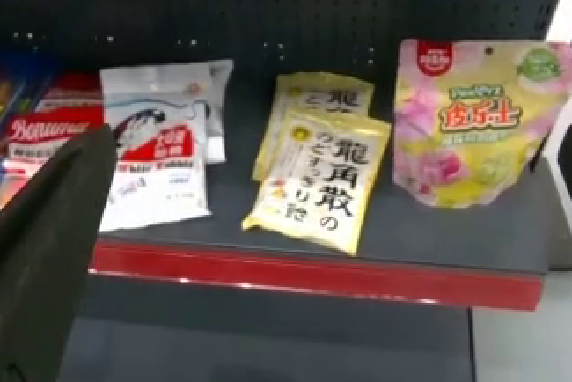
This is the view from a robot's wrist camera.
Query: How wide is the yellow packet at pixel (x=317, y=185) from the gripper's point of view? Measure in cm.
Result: About 11.6 cm across.
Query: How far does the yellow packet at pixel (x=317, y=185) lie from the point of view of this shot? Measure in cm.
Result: It's roughly 66.0 cm from the lens.
